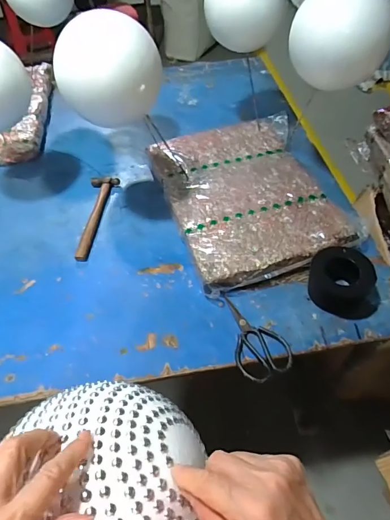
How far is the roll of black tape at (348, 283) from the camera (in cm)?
71.8
